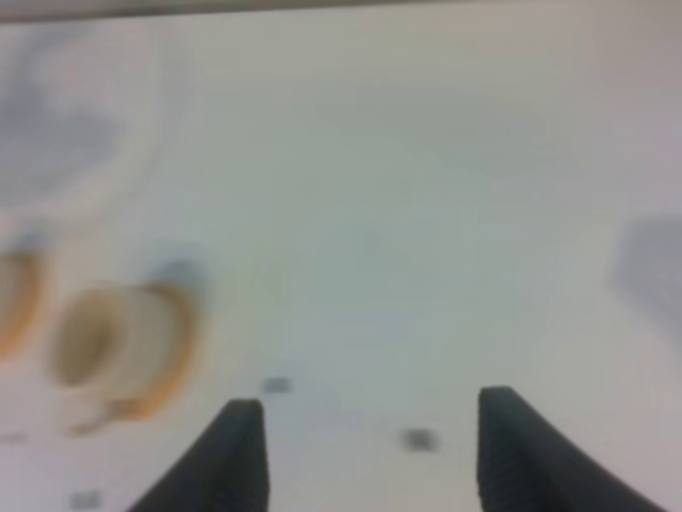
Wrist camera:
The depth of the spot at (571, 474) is 3.5 in.
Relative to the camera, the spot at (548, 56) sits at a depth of 11.4 in.
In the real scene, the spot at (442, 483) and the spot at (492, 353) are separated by 2.2 in, point to point.
